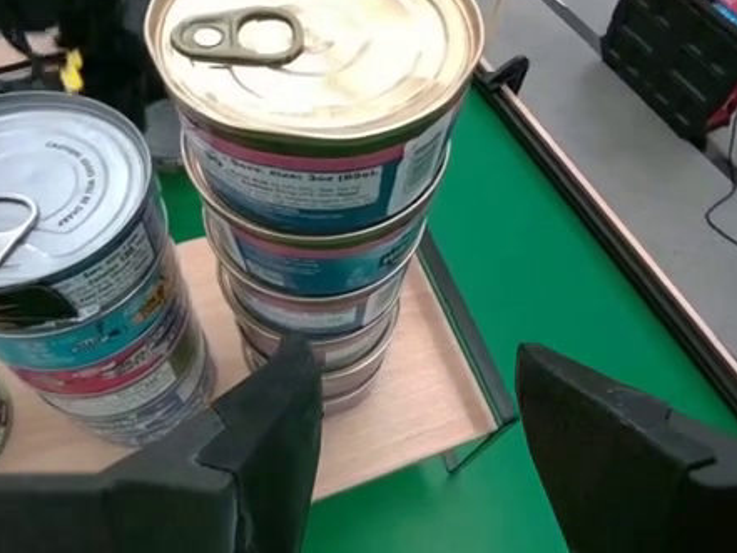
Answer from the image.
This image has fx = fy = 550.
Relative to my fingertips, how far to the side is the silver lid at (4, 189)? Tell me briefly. 5.2 inches left.
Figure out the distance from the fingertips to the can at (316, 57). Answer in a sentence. The gap is 3.2 inches.
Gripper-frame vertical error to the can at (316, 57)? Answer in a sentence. It's 2.3 inches up in the gripper's frame.
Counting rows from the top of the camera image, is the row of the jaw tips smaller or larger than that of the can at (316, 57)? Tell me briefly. The row number is larger for the jaw tips.
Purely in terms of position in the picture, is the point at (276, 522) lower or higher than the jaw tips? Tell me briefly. In the picture, the point at (276, 522) appears lower than the jaw tips.
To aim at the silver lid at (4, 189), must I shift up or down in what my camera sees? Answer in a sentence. The answer is up.
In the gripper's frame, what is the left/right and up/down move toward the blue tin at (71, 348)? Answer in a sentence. Move 4.8 inches left and 1.6 inches down.
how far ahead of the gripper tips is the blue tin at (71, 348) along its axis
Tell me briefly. Something like 3.1 inches.
